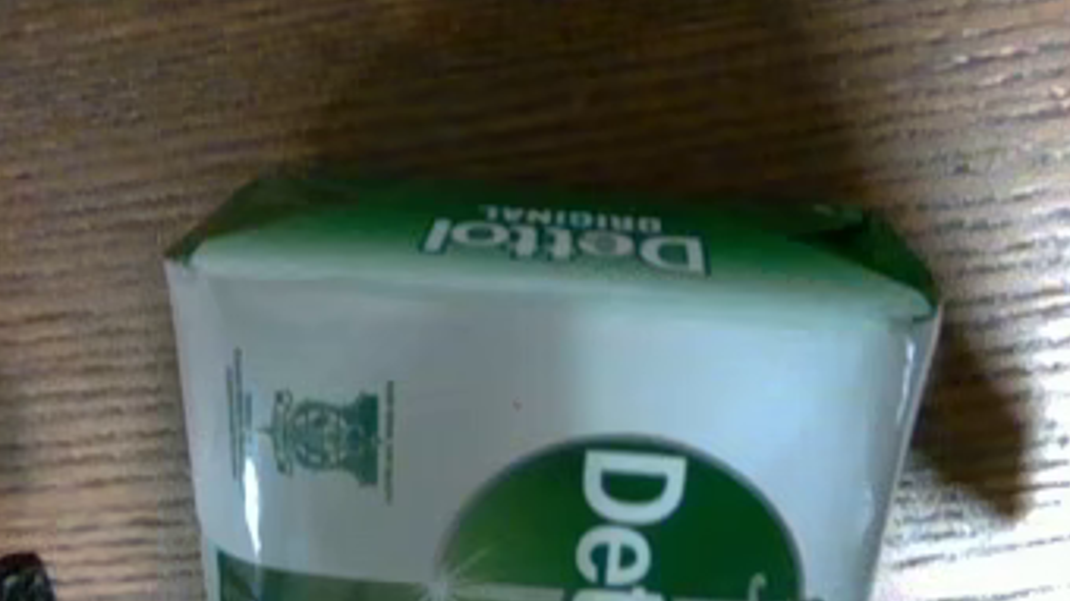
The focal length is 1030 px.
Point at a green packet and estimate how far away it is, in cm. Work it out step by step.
Location: (549, 401)
Endpoints: (196, 492), (889, 492)
Apparent size = 889 - 196 = 693 px
Physical size: about 5.3 cm
Depth = focal length * physical size / apparent size = 1030 * 5.3 / 693 = 7.9 cm
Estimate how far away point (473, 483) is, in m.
0.07
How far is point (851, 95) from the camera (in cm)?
9.2
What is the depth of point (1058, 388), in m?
0.10
